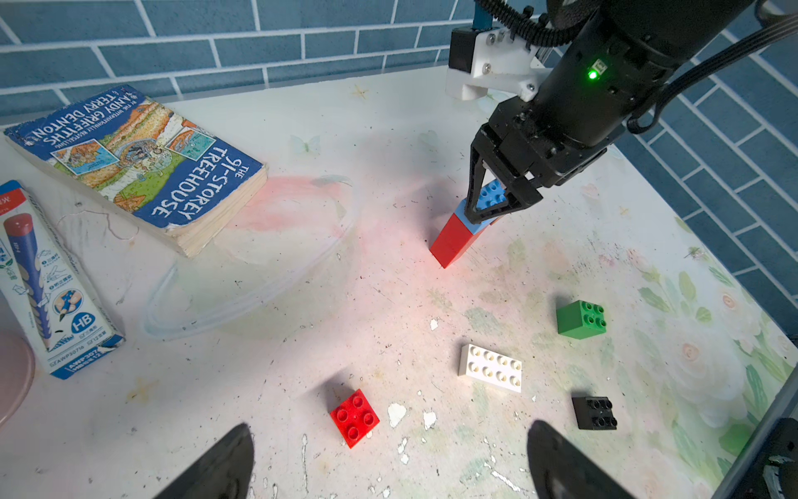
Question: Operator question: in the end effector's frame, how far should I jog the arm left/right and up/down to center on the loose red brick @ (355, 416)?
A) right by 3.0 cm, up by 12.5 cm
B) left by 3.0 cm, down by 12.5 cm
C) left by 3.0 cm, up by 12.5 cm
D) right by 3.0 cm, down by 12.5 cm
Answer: B

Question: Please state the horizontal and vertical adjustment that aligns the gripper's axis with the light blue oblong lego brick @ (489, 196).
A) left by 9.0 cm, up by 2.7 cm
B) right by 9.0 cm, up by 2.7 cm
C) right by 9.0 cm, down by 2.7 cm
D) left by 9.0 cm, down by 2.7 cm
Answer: B

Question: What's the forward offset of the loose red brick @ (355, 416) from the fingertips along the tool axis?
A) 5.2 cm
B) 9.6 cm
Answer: B

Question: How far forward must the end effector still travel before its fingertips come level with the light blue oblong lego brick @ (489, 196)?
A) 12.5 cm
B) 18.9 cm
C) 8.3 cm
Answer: B

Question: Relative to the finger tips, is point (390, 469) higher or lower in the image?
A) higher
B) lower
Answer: B

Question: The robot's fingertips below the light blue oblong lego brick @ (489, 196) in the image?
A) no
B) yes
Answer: B

